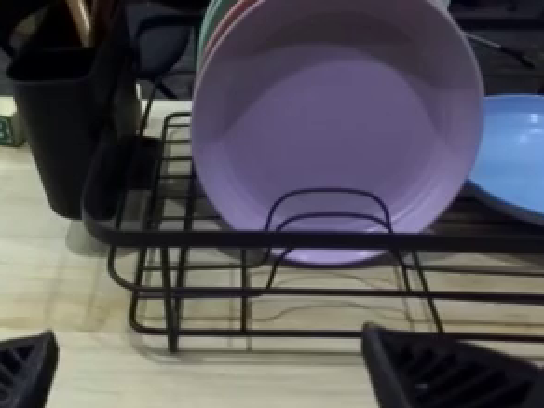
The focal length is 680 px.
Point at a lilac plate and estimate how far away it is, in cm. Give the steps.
Pixel: (338, 88)
Endpoints: (194, 98), (479, 104)
Size in pixels = sqrt((479 - 194)^2 + (104 - 98)^2) = 285 px
Actual size: about 17.0 cm
Depth = focal length * actual size / size in pixels = 680 * 17.0 / 285 = 40.6 cm
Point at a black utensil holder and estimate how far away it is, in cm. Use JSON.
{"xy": [77, 101], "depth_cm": 38.2}
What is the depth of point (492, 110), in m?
0.545
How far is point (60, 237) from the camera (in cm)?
48.3
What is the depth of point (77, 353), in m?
0.395
